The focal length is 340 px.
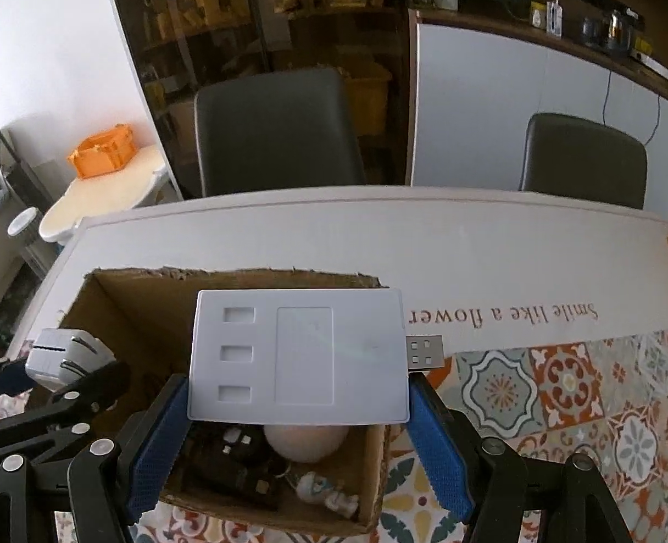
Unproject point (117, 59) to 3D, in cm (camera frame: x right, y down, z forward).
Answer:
(-88.3, -93.6, 101.4)

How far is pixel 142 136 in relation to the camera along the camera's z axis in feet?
4.280

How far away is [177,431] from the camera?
0.284 feet

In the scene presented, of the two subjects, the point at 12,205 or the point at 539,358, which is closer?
the point at 539,358

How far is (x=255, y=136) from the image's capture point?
75.4cm

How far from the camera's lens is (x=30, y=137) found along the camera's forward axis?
1.174 m

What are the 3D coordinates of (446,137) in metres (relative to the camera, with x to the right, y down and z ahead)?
(0.335, -0.391, 0.901)

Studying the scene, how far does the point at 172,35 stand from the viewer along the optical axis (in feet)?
2.562

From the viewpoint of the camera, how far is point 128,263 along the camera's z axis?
1.483ft

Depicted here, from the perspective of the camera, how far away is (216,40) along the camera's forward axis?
82.1 cm

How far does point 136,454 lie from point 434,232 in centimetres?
45.0

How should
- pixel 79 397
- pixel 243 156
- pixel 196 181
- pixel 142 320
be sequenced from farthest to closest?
pixel 196 181, pixel 243 156, pixel 142 320, pixel 79 397

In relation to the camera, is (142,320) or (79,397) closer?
(79,397)

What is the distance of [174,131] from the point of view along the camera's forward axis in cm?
104.2

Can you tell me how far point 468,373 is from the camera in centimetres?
31.8

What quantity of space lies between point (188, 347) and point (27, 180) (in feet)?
5.700

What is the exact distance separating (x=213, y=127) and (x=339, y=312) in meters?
0.773

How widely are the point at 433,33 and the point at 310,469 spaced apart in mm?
929

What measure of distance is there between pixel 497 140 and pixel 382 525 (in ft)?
3.295

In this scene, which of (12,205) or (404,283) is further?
(12,205)

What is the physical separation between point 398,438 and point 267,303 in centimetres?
23.2

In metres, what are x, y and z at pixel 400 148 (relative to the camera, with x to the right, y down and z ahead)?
(0.241, -0.433, 1.123)

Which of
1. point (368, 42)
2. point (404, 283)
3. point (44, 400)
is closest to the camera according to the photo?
point (44, 400)
